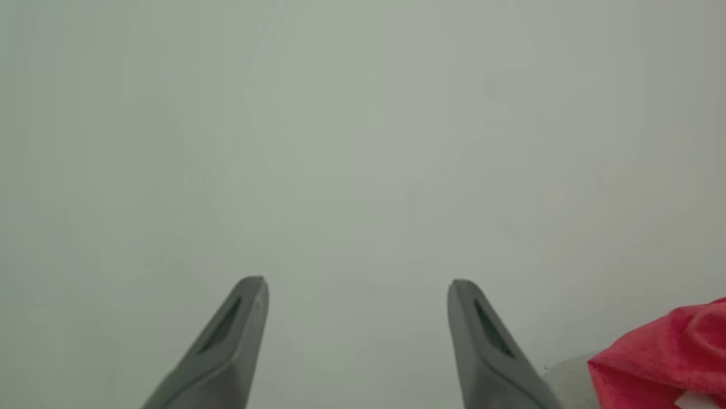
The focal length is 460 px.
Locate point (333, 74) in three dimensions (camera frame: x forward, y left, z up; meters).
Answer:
(0.551, 0.035, 0.148)

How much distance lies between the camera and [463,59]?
524mm

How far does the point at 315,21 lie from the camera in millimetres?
541

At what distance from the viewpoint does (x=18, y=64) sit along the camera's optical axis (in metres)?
0.617

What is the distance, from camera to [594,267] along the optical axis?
0.550m

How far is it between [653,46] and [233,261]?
556mm

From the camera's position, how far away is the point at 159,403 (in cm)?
7.1

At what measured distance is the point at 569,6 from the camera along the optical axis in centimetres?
49.4

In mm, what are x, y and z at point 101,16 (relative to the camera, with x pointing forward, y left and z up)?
(582, 319, 228)

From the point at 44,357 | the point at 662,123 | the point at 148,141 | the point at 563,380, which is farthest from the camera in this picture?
the point at 44,357

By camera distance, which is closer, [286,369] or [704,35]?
[704,35]

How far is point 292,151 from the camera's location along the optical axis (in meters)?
0.580

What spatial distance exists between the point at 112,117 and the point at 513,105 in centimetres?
50.1

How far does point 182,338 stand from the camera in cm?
67.7

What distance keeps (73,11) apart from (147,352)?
0.481m

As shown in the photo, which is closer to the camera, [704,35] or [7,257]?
[704,35]

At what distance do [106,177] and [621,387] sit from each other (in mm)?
650

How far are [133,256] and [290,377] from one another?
29.0 cm

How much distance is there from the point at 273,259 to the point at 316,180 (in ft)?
0.418

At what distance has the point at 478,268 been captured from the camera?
0.574 m

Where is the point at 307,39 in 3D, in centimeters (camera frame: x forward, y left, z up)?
(54.7, 6.4, 18.6)

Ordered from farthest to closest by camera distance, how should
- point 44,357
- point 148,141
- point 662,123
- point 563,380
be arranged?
point 44,357, point 148,141, point 662,123, point 563,380
